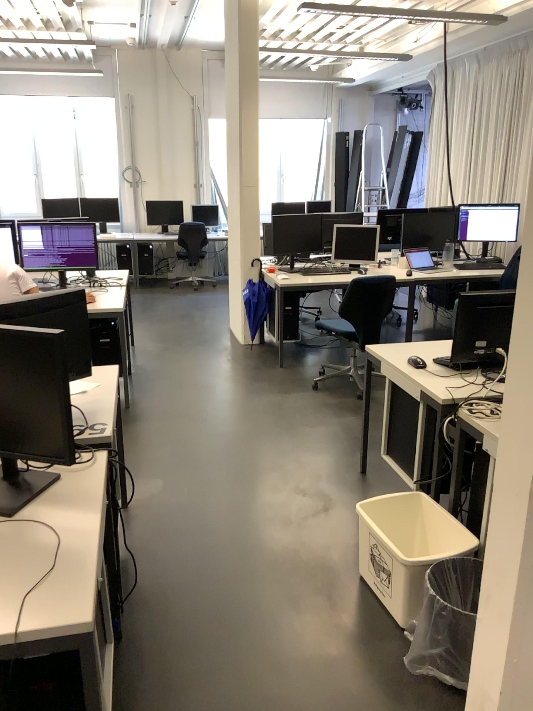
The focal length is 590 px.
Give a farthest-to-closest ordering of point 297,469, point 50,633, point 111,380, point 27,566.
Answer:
point 297,469
point 111,380
point 27,566
point 50,633

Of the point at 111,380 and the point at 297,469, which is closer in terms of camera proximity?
the point at 111,380

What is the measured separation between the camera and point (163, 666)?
1.97 m

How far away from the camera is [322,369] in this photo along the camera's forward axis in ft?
15.3

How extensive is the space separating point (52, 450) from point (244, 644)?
3.39 feet

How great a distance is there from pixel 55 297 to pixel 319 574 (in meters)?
1.52

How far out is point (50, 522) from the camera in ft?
4.92

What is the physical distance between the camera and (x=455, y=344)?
2.68 m

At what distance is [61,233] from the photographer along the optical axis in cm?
447

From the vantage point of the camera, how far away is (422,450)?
2699 millimetres

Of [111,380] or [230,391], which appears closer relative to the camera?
[111,380]

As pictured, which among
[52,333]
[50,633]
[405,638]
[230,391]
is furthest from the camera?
[230,391]

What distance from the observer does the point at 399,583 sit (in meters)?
2.11

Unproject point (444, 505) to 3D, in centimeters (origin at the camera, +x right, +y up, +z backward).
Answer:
(77, -68, -255)

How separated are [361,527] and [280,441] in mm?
1302

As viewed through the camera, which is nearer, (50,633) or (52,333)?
(50,633)

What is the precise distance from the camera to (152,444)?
11.7 feet

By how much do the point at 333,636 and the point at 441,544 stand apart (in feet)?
1.71

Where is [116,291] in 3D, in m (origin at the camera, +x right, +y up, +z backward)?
(-1.09, 0.41, -4.32)

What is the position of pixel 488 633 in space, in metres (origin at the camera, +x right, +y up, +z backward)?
(0.58, -0.74, -1.53)

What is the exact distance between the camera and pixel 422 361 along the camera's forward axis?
2.84 m

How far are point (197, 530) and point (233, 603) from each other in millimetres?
509

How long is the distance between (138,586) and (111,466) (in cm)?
80
